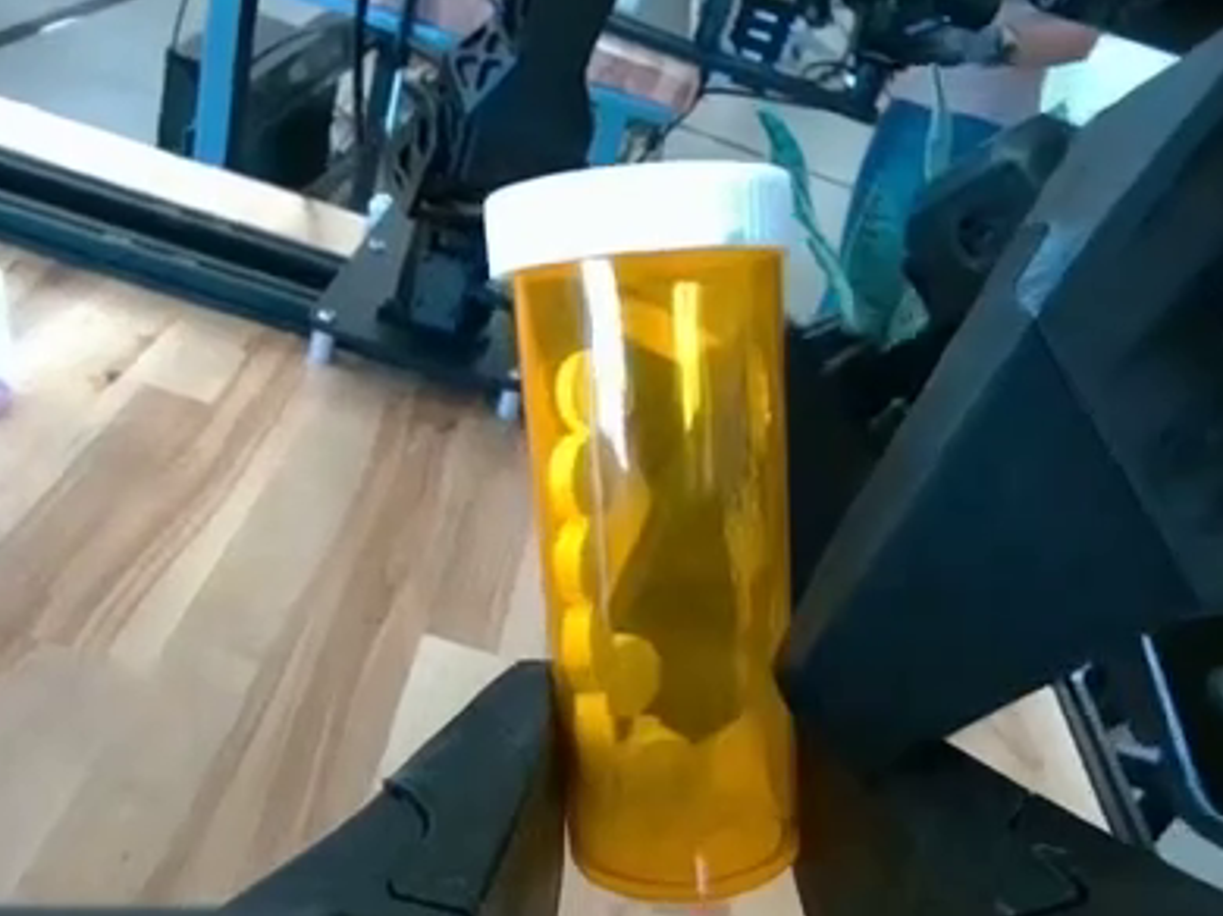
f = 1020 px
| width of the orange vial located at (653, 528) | 0.022 m |
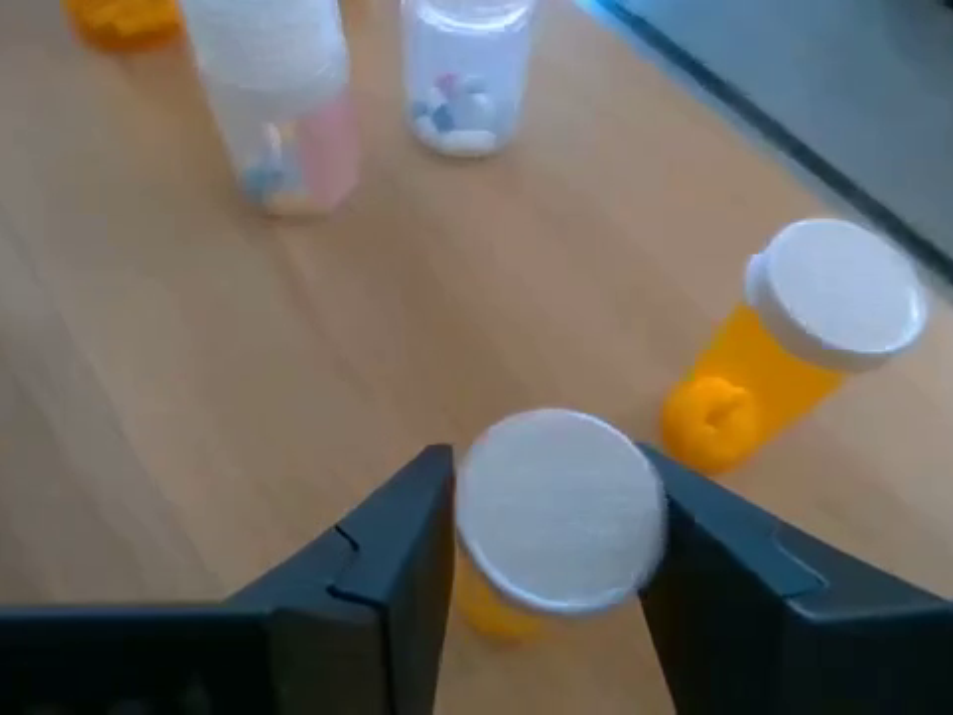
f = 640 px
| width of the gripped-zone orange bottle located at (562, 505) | 0.026 m |
